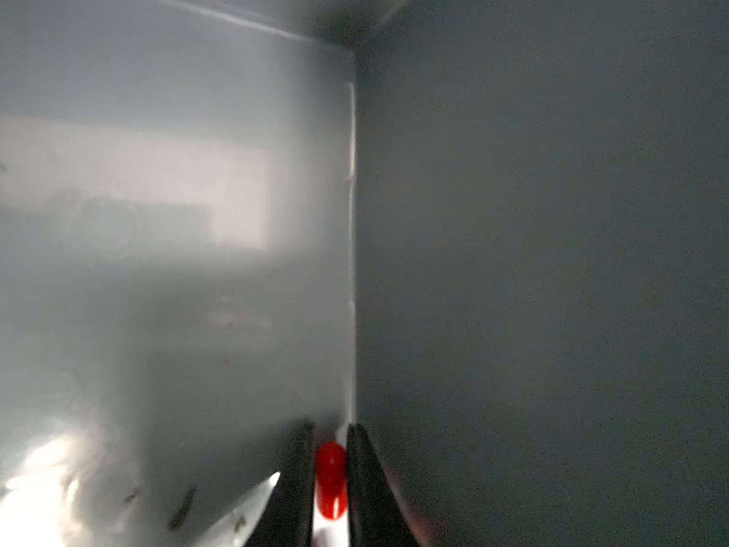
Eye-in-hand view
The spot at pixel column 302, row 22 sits 79 millimetres from the camera.
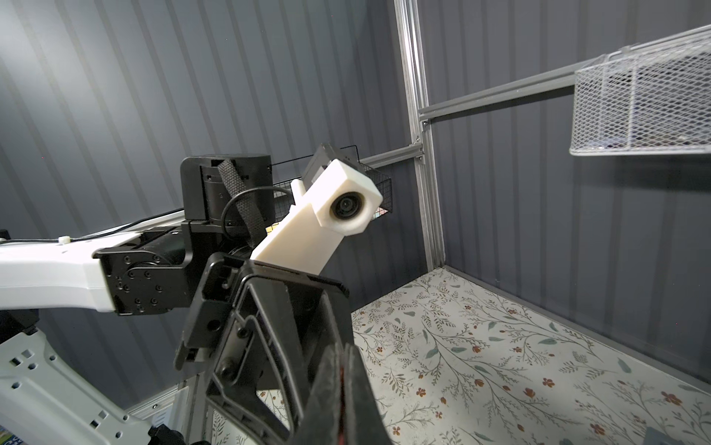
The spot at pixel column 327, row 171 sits 148 millimetres from the camera.
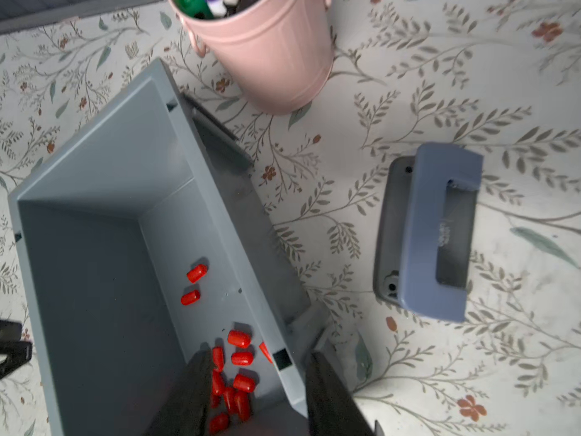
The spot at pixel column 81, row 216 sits 222 millimetres from the camera.
